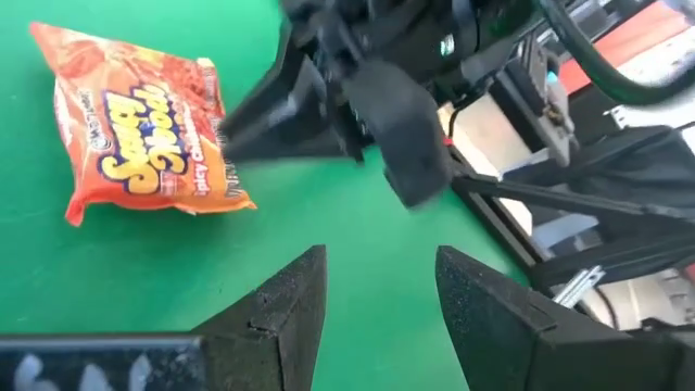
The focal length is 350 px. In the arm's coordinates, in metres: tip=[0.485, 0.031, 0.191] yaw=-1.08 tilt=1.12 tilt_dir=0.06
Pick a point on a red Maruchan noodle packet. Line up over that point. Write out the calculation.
Red Maruchan noodle packet: at (138, 101)
Where the gripper would land: (179, 354)
Gap right in the picture ≈ -0.082 m
Gap up in the picture ≈ 0.137 m
Picture right, in the arm's axes = (cos(yaw), sin(yaw)) = (cos(-1.08), sin(-1.08)) = (0.471, -0.882)
Picture up, in the arm's axes = (-sin(yaw), cos(yaw)) = (0.882, 0.471)
Move = gap right × picture right + gap up × picture up = -0.082 × (0.471, -0.882) + 0.137 × (0.882, 0.471) = (0.082, 0.137) m
New position = tip + move = (0.485, 0.031) + (0.082, 0.137) = (0.567, 0.168) m
Distance to move = √(0.082² + 0.137²) = 0.160 m
Lined up before the move (within 0.02 m)? 0.160 ≥ 0.02, so no
